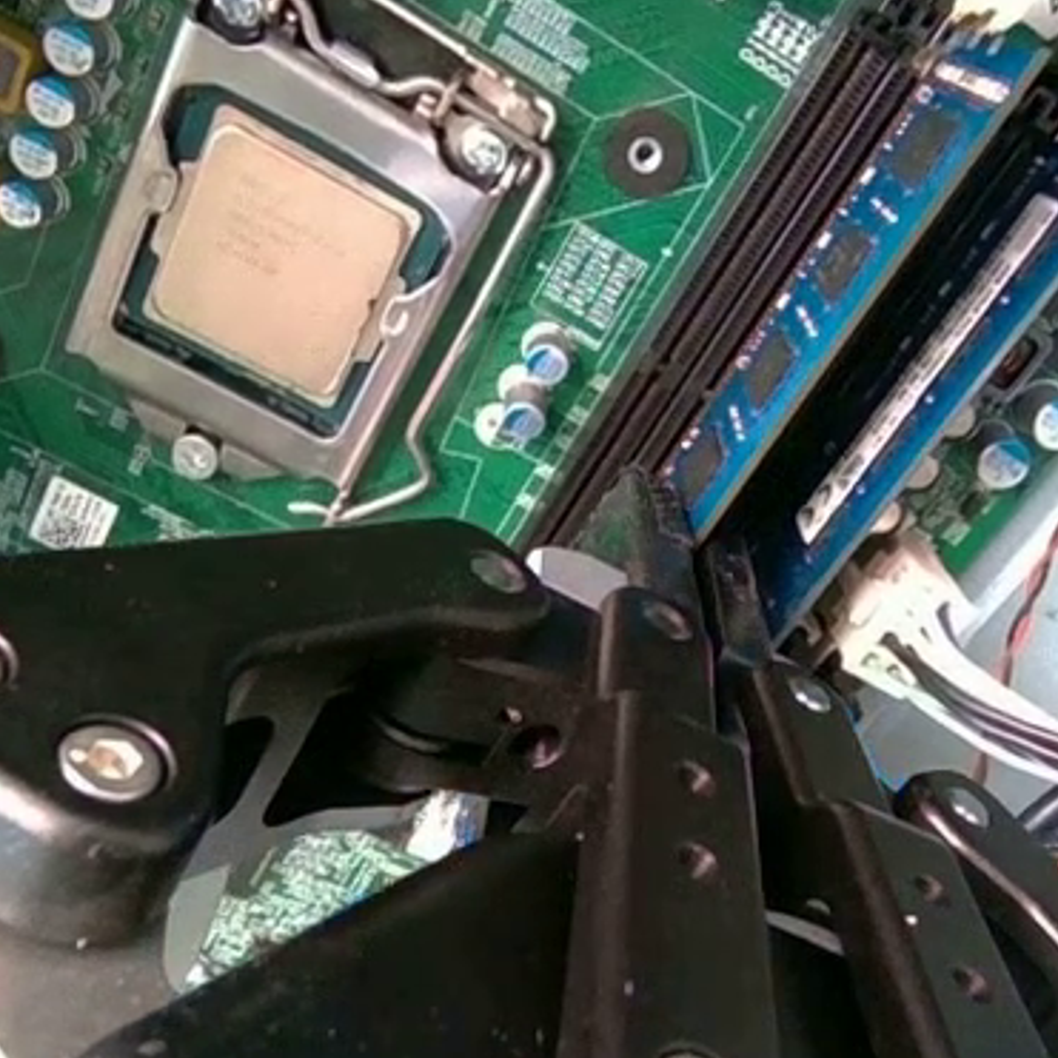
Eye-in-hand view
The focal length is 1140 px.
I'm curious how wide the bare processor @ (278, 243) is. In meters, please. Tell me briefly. The bare processor @ (278, 243) is roughly 0.030m across.
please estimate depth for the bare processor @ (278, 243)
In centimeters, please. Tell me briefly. In camera coordinates, the bare processor @ (278, 243) has a depth of 15.5cm.
